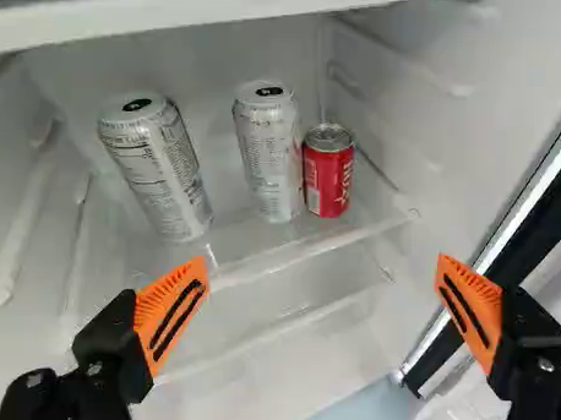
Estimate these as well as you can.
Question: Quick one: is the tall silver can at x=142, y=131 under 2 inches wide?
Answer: no

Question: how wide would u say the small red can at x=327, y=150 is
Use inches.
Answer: roughly 2.1 inches

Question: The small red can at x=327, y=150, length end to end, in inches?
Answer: Somewhere around 4.2 inches.

